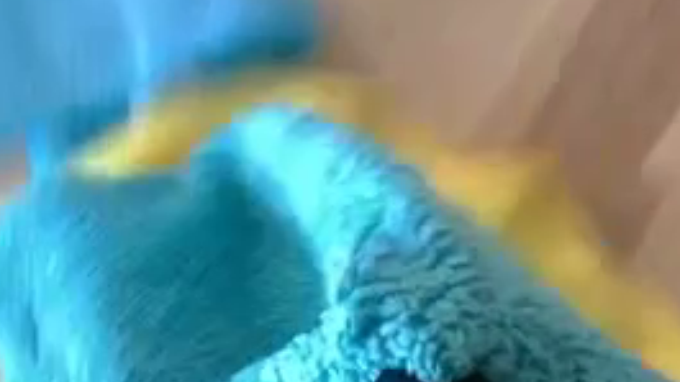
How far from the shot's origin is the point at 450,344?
3.84 inches

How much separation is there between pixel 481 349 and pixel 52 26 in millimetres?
160

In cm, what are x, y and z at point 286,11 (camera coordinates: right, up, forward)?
(-1.4, 4.7, 22.4)

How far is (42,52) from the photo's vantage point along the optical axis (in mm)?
216

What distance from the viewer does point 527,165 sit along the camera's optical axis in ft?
0.75

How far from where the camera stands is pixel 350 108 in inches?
9.16

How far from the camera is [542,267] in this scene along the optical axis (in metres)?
0.22

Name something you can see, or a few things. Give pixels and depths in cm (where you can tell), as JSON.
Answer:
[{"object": "teal towel", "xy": [278, 319]}, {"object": "yellow towel", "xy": [563, 216], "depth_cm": 22.7}]

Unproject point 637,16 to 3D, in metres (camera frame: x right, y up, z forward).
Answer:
(0.080, 0.047, 0.226)

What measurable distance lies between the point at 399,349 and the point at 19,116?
161 millimetres

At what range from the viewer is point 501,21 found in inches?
9.01

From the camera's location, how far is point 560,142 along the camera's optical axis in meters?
0.23

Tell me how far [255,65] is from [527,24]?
0.07 meters

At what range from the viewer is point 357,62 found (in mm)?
232

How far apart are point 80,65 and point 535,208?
0.12 metres
